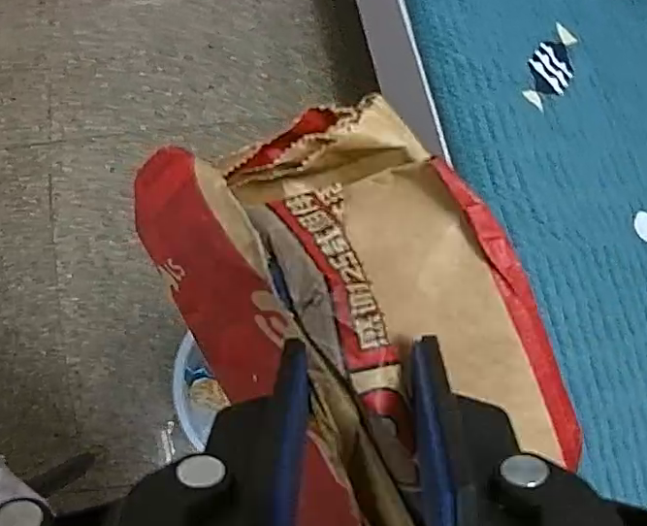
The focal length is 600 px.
> please estimate depth for the crumpled red-and-brown paper bag at <351, 295>
Measure in cm. Answer in JSON.
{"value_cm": 11.9}
> Tell me which of the point at <613, 179> and the point at <338, 206> is more distant from the lens. Answer in JSON.
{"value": "point at <613, 179>"}
> Ranking the point at <475, 93> and the point at <92, 113> by distance from the camera, which comes out farther? Answer in JSON.
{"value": "point at <92, 113>"}
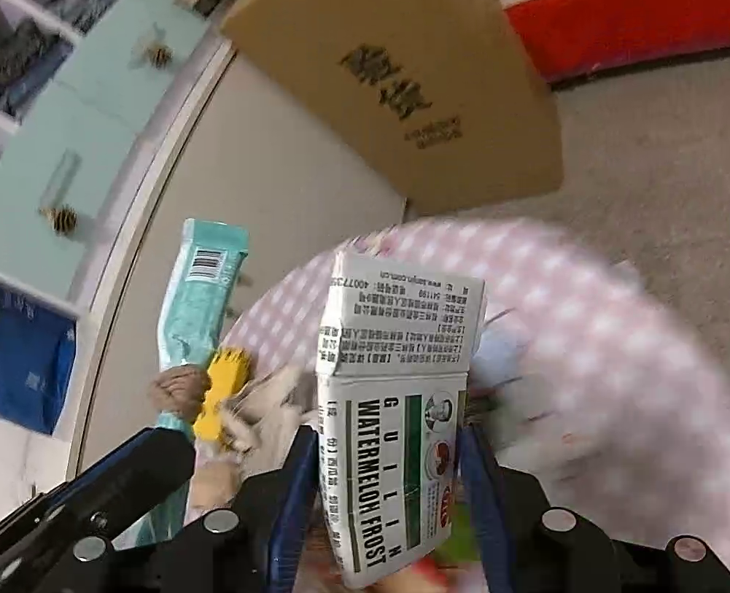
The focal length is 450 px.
> please estimate depth for the white-and-green medicine carton at <396, 414>
Measure in cm. Answer in JSON.
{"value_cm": 9.7}
> Tell me which of the pink checked cloth at <593, 341> and the tall cardboard box at <425, 57> is more distant from the lens. Answer in JSON.
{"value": "tall cardboard box"}
> Ranking the point at <570, 419> and the point at <378, 60> by distance from the camera, which comes out farther? Answer in JSON.
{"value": "point at <378, 60>"}
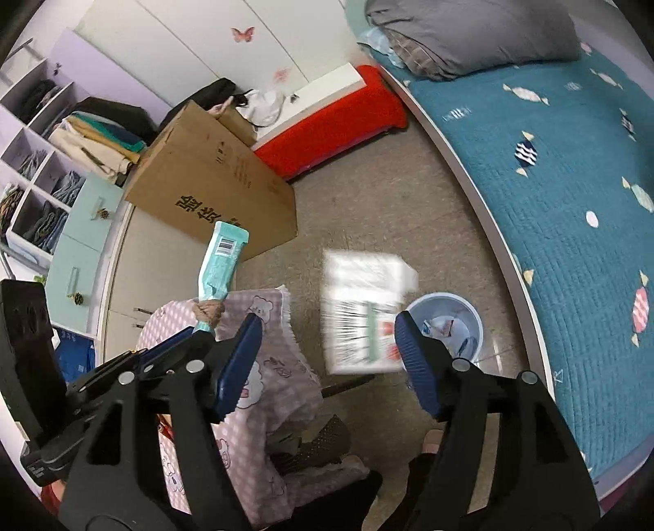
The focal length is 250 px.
> please estimate depth for the point at <451, 124>
Measure in cm. Answer in JSON.
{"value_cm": 62.5}
> Tell me which of the point at <247, 211> and the point at <422, 376> is more distant from the lens. Answer in JSON.
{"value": "point at <247, 211>"}
> Ranking the point at <286, 439> and the point at <257, 76> by distance from the camera, which comes out farther? Answer in JSON.
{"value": "point at <257, 76>"}
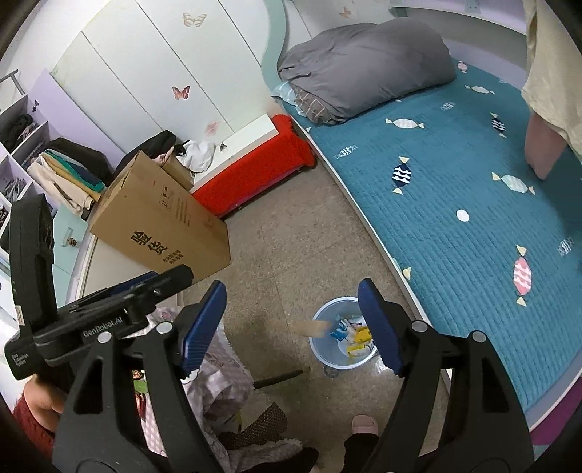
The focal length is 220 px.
> please estimate depth for the point at <426, 215>
Measure in cm. Answer in JSON.
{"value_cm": 56.0}
> Tell me which of the bin at <320, 351> and the point at <235, 128> is more distant from the lens. Answer in JSON.
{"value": "point at <235, 128>"}
> Ranking the point at <221, 275> and the point at <205, 377> by distance from the camera, which comes out farther? Answer in JSON.
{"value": "point at <221, 275>"}
